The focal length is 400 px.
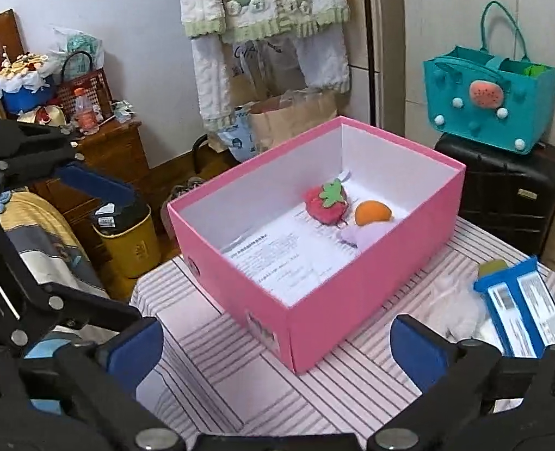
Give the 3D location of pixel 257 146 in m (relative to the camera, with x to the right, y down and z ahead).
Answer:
(-0.074, -0.294, 1.496)

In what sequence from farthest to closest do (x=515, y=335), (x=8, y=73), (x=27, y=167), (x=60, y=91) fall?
(x=60, y=91) → (x=8, y=73) → (x=515, y=335) → (x=27, y=167)

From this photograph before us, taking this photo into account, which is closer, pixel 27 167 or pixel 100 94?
pixel 27 167

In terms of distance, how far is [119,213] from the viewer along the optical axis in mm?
1312

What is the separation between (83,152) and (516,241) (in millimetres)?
1395

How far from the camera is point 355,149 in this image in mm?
571

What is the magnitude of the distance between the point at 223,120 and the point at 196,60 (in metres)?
0.229

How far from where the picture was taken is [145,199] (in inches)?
57.34

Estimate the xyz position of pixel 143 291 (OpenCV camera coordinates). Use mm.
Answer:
(-168, 83, 487)

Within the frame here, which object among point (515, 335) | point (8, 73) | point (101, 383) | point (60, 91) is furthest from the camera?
point (60, 91)

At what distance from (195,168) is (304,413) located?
1.814 m

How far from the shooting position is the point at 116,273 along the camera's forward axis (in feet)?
4.708

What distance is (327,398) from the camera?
0.354 m

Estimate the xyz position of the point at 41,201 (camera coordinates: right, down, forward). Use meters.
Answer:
(-0.816, -0.085, 1.233)

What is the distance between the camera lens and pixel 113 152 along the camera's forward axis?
53.60 inches

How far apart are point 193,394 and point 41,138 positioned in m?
0.273

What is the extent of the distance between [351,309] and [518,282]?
17.7 cm

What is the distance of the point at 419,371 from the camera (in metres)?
0.111

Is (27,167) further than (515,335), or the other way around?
(515,335)

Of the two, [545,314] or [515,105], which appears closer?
[545,314]

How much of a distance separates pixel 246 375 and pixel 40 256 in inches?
32.89

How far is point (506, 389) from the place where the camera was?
0.247ft

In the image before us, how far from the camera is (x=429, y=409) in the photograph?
0.206 ft
